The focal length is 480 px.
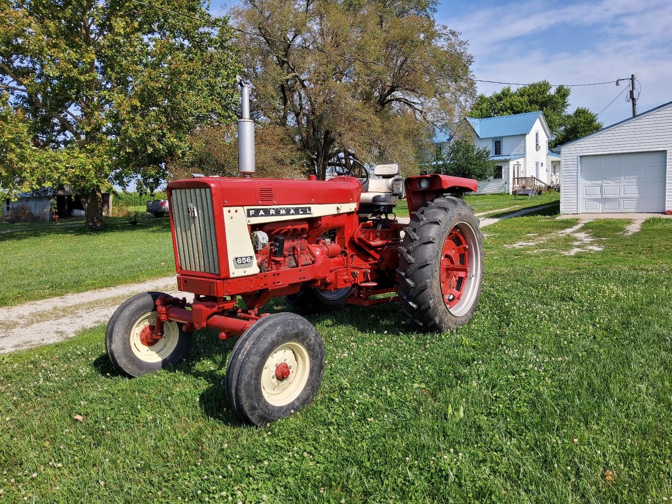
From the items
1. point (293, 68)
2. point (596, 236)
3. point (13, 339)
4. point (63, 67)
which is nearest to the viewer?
point (13, 339)

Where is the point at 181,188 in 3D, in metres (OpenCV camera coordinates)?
(-1.28, -0.53, 4.00)

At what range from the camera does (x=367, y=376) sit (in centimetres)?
403

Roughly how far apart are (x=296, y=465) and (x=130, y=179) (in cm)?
2045

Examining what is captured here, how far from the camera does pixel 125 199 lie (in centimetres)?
4144

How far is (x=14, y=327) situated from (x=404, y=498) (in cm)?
620

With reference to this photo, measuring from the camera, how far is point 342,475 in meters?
2.74

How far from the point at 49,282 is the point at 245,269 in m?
7.05

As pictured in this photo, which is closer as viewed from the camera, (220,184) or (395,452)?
(395,452)

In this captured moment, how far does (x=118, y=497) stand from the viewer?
265 centimetres

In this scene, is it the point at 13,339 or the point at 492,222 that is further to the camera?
the point at 492,222

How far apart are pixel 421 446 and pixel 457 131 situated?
23.4 m

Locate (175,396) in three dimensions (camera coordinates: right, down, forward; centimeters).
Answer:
(-128, 115, 383)

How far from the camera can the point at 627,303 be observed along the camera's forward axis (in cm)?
561

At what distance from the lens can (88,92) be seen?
18.4 meters

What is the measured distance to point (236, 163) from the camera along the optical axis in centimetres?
1919

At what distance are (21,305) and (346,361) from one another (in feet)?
20.3

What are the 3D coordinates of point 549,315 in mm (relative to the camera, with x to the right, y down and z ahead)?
(2376, 707, 5352)

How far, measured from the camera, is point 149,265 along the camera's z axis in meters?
10.8

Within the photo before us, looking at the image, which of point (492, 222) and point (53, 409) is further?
point (492, 222)

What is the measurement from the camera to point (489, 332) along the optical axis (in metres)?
4.99

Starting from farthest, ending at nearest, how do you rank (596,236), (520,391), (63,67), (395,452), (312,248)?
(63,67) > (596,236) > (312,248) > (520,391) > (395,452)

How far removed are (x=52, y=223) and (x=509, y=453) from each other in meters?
33.6
